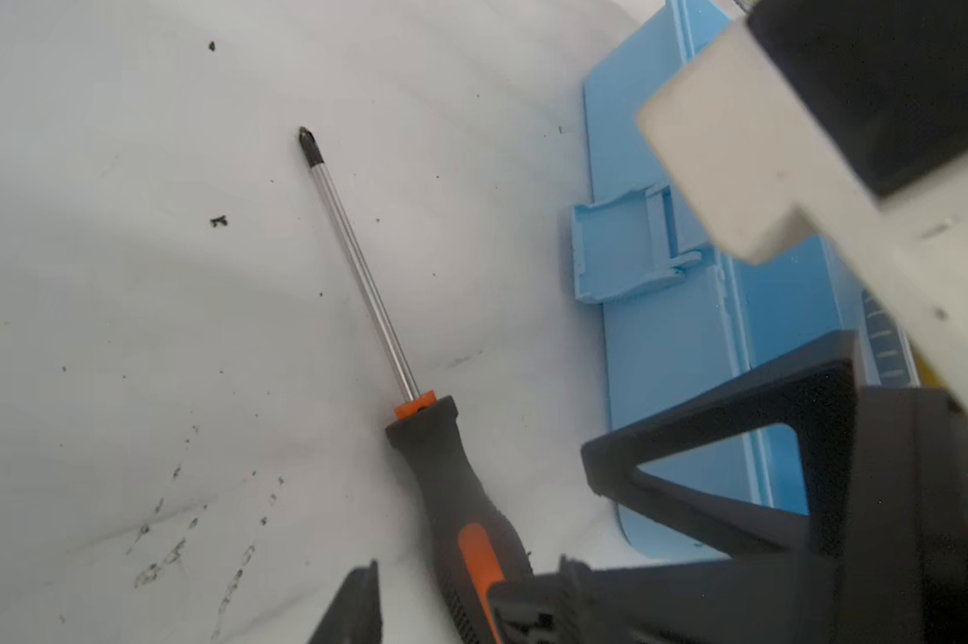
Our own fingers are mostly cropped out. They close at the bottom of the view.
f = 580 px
<question>Give the along-axis distance from the fingertip plane to the black-handled screwdriver. In cm, please.</question>
<answer>6.7</answer>
